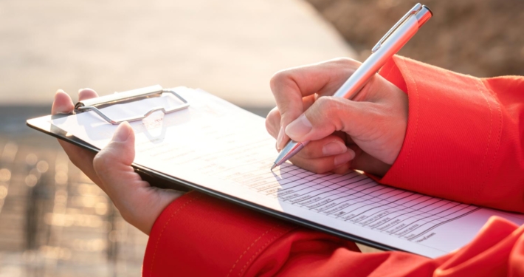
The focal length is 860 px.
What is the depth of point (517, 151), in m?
0.52
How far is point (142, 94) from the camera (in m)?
0.59
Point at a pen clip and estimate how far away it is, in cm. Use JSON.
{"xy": [396, 26], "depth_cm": 55.2}
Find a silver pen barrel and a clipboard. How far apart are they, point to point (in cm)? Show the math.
Silver pen barrel: at (371, 64), depth: about 53.6 cm
Clipboard: at (161, 176), depth: about 48.4 cm
Difference in the image plane: about 14.2 cm
Depth difference = 53.6 - 48.4 = 5.2 cm
Straight-line distance = sqrt(difference in the image plane^2 + depth difference^2) = sqrt(14.2^2 + 5.2^2) = 15.1 cm
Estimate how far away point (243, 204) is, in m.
0.46
